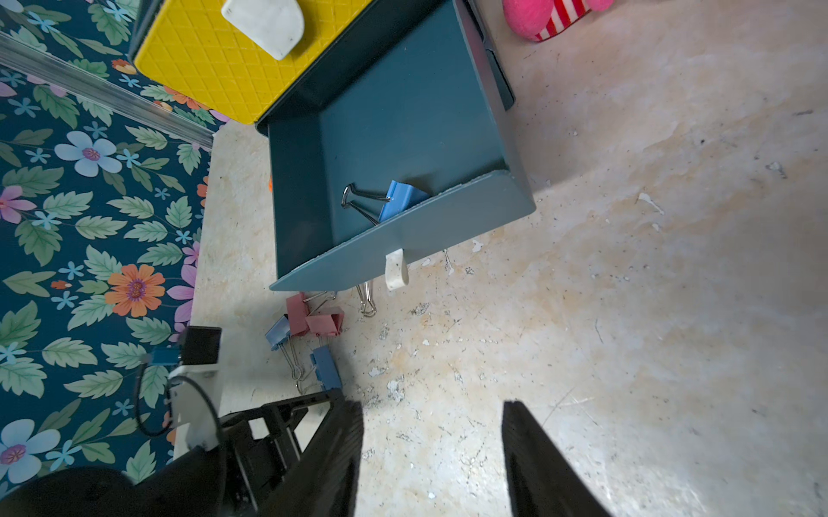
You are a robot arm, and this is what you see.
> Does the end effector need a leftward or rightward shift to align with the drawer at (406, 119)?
Left
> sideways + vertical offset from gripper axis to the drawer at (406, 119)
1.7 cm left, then 7.3 cm up
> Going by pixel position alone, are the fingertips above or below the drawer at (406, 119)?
Below
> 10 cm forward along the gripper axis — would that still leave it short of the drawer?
Yes
